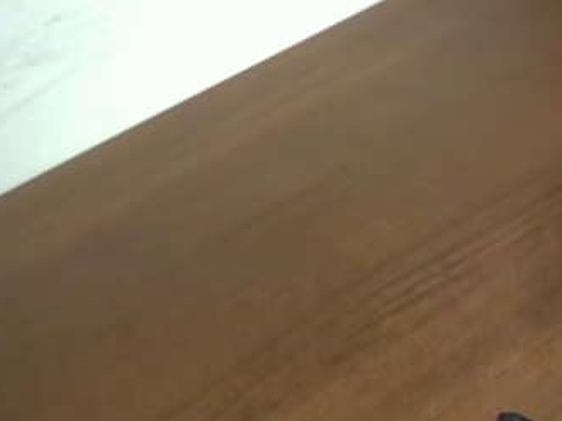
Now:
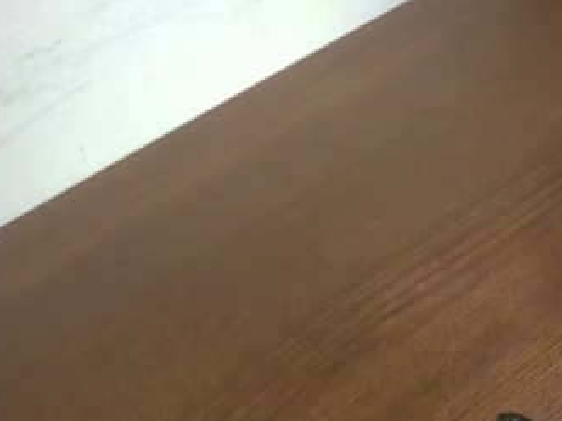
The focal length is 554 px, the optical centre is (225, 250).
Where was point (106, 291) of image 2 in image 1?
[128, 263]
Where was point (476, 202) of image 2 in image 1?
[477, 210]
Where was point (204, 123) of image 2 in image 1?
[221, 93]
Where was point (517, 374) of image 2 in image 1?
[497, 378]
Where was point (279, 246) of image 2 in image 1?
[292, 235]
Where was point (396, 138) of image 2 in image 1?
[408, 133]
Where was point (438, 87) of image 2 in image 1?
[453, 82]
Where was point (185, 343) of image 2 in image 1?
[204, 322]
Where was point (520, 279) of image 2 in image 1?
[509, 290]
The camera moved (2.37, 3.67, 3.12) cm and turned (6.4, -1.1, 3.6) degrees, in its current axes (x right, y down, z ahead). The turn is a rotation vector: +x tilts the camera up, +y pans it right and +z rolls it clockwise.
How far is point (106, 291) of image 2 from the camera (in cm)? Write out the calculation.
Same point in image 1: (128, 263)
Lens distortion: small
Corrected for the turn = (128, 263) rotated by (-6.4, 1.1, -3.6) degrees = (141, 331)
Parallax in y = 331 - 291 = 40 px
Pixels from centre = 331 - 250 = 81 px
Depth = (focal length · move down - pixels from centre · move ahead) / parallax = (554 · 3.67 - 81 · 3.12) / 40 = (2033.18 - 252.72) / 40 = 1780.46 / 40 = 44.5 cm
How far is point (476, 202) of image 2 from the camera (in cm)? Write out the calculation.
Same point in image 1: (477, 210)
Lens distortion: small
Corrected for the turn = (477, 210) rotated by (-6.4, 1.1, -3.6) degrees = (488, 256)
Parallax in y = 256 - 202 = 54 px
Pixels from centre = 256 - 250 = 6 px
Depth = (focal length · move down - pixels from centre · move ahead) / parallax = (554 · 3.67 - 6 · 3.12) / 54 = (2033.18 - 18.72) / 54 = 2014.46 / 54 = 37.3 cm
